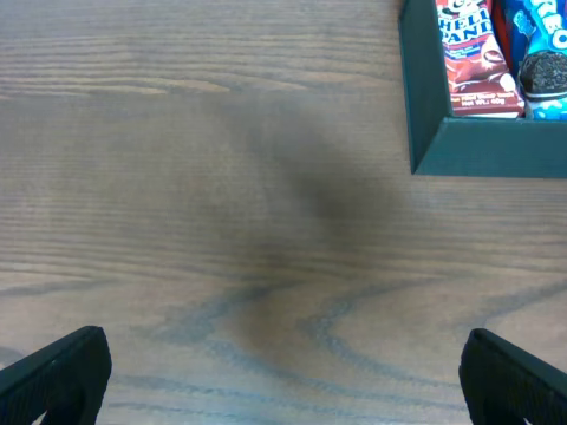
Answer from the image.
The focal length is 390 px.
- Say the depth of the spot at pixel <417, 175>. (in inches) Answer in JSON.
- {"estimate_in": 12.5}
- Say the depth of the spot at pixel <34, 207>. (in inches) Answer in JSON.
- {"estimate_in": 12.7}
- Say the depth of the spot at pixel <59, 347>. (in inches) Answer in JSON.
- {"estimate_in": 3.1}
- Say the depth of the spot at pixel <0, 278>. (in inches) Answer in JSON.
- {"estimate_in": 11.8}
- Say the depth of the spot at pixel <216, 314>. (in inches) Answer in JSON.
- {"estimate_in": 11.1}
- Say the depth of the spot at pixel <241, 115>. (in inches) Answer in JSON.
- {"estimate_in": 13.7}
